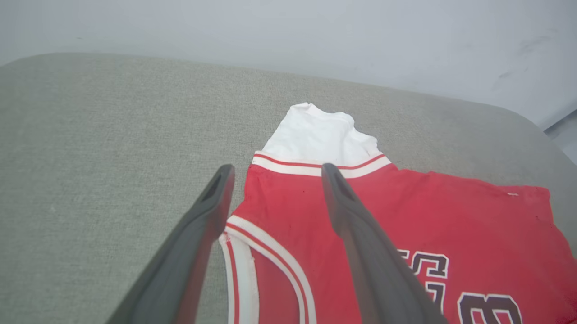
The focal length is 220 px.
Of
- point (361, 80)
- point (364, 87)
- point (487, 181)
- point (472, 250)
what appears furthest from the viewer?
point (361, 80)

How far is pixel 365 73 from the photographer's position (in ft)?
1.946

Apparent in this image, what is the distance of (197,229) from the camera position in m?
0.070

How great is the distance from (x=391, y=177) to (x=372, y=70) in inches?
16.33

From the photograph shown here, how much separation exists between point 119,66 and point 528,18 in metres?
0.892

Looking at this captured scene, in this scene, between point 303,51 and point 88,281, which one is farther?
point 303,51

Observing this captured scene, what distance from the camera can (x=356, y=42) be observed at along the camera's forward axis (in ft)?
1.717

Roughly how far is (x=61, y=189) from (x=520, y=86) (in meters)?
1.105

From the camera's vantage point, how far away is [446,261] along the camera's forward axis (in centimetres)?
22.5

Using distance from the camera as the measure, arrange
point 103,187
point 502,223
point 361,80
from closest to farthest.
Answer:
point 103,187 < point 502,223 < point 361,80

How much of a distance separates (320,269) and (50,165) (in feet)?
0.911

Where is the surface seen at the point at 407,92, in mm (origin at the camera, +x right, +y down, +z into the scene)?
(245, -125, 445)

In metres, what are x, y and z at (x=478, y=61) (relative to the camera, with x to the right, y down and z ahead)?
(0.537, -0.256, 0.595)

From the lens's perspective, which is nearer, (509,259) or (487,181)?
(509,259)

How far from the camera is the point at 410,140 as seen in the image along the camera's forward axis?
0.336 m

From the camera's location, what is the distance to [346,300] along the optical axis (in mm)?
184

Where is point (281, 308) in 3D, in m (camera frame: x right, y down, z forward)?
(-0.005, 0.124, 0.173)

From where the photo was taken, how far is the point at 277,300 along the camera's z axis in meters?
0.175

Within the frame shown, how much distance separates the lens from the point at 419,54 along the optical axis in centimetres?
56.5

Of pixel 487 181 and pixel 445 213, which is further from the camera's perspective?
pixel 487 181

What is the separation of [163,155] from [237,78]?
0.182 meters

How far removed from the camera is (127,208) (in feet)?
0.642

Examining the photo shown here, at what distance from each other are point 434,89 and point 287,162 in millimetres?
632
